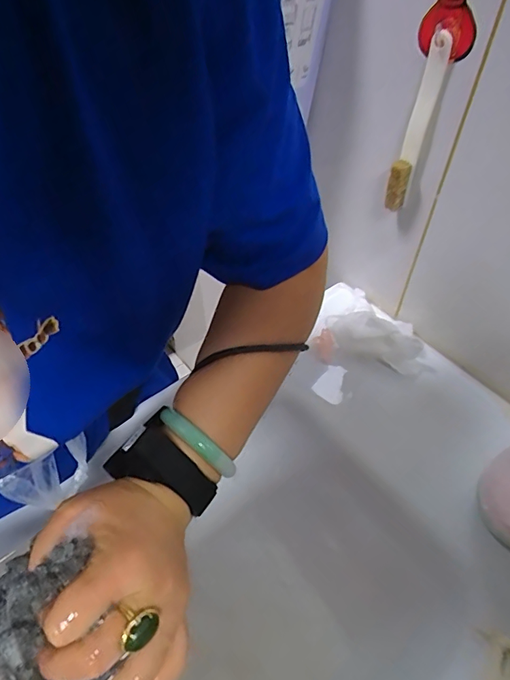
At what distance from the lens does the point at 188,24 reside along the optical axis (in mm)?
204

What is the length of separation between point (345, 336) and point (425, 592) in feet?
0.916

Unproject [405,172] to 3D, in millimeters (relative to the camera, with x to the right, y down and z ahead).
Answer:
(156, -174, 451)

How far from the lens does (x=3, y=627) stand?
23.5 cm

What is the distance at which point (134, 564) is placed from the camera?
23.2 cm

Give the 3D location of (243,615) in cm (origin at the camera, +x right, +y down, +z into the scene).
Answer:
(-1.3, 30.4, 47.9)

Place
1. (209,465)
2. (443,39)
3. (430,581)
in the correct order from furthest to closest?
(430,581) → (443,39) → (209,465)

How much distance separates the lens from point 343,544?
1.554 feet

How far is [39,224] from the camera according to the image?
21.7 cm

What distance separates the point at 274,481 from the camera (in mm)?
519

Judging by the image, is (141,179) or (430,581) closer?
(141,179)

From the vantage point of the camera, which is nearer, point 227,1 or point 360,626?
point 227,1

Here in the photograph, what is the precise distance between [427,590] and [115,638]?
32.3cm

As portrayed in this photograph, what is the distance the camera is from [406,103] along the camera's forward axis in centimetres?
41.5

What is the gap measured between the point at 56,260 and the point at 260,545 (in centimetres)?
40.8

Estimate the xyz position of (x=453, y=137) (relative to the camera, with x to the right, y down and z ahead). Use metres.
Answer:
(0.184, -0.187, 0.403)

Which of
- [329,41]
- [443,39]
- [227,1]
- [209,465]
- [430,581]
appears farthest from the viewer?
[329,41]

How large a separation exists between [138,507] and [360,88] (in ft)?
1.472

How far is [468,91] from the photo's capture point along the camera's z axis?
1.252 feet

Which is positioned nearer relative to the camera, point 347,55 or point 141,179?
point 141,179

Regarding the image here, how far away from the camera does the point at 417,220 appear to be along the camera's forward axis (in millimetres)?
482

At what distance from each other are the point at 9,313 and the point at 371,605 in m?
0.434
